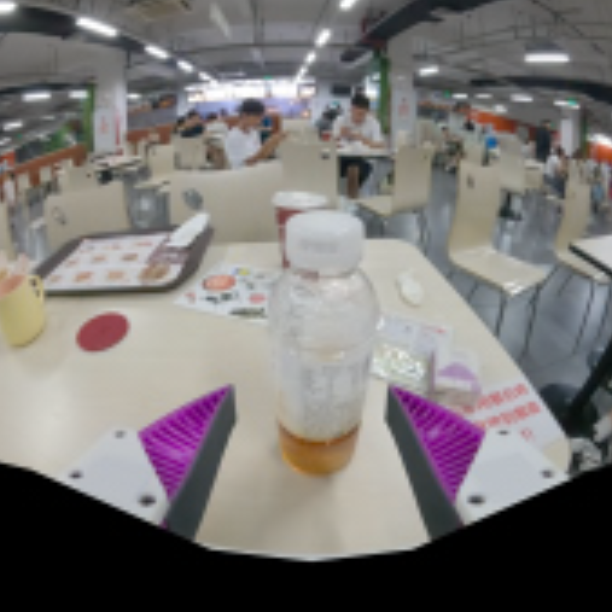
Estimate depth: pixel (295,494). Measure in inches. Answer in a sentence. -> The depth is 9.0 inches.
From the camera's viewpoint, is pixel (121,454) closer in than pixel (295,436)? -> yes
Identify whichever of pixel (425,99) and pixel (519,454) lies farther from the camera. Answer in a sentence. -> It's pixel (425,99).
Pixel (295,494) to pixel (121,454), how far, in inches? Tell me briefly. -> Around 7.4 inches.
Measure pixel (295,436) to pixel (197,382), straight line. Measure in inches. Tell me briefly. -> Around 6.4 inches, point to point.
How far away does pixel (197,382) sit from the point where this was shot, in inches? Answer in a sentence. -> It's about 13.1 inches away.
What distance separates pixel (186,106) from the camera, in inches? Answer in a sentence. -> It's 255.9 inches away.
